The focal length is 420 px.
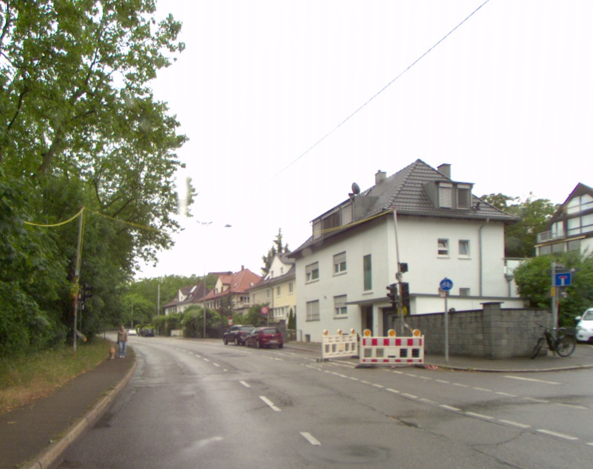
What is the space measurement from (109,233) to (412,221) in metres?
17.2

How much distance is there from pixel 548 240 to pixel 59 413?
6752cm

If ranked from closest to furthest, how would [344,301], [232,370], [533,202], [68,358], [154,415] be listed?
[154,415] → [68,358] → [232,370] → [344,301] → [533,202]

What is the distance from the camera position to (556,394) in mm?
10014

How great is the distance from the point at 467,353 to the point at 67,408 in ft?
46.5

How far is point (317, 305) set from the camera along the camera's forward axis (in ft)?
109

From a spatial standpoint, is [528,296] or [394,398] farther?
[528,296]

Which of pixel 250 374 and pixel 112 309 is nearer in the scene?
pixel 250 374

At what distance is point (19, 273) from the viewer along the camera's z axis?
21.9 ft

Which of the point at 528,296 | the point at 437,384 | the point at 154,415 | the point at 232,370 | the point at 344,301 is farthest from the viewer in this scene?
the point at 344,301

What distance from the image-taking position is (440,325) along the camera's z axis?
18.0 meters

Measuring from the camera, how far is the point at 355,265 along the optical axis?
2883 cm

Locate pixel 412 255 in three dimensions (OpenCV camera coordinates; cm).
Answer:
(635, 137, 2645)

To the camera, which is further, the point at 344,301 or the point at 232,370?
the point at 344,301

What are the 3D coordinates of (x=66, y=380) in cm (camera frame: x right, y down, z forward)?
(-607, 373, 975)

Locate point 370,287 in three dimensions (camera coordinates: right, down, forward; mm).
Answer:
(4320, 3341, 27276)

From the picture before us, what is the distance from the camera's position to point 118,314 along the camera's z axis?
25559 mm

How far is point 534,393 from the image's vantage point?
10.2 meters

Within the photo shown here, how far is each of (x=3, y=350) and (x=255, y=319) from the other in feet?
152

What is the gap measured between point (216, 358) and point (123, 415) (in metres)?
13.7

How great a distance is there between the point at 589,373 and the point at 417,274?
12.9m

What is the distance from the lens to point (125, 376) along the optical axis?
11.8 m

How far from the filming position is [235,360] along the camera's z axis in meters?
19.2
